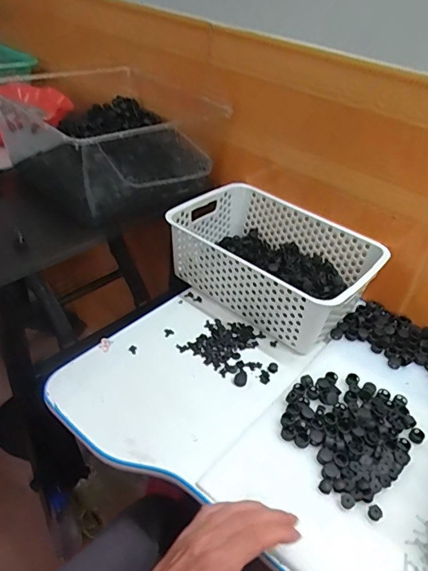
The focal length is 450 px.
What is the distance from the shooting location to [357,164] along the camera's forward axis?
2.361 feet

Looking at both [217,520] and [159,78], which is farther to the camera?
[159,78]

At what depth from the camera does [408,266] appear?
0.71 metres

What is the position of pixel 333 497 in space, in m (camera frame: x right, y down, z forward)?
(0.127, 0.225, 0.482)

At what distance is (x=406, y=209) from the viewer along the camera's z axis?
0.69m

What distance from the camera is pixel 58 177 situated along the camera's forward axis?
70.7 cm

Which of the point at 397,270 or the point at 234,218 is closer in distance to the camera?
the point at 397,270

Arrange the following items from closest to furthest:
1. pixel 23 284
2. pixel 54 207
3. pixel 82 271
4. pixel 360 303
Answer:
pixel 54 207, pixel 360 303, pixel 23 284, pixel 82 271

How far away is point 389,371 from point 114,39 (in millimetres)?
1007

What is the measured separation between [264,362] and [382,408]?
0.537 ft

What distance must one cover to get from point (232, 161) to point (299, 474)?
568 millimetres

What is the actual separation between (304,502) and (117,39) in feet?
3.65

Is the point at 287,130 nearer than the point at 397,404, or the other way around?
the point at 397,404

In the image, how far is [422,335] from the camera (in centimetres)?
69.0

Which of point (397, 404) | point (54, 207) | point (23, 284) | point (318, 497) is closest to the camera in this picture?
point (318, 497)

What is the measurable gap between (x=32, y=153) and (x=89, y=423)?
1.767ft

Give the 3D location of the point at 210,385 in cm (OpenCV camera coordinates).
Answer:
(-0.4, 13.3, 60.2)

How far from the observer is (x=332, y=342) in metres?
0.68

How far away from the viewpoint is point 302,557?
0.44 m

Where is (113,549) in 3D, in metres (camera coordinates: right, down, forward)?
(-0.116, 0.306, 0.526)

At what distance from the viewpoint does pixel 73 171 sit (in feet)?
2.30

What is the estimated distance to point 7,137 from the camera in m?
0.85

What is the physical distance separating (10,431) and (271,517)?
2.015ft
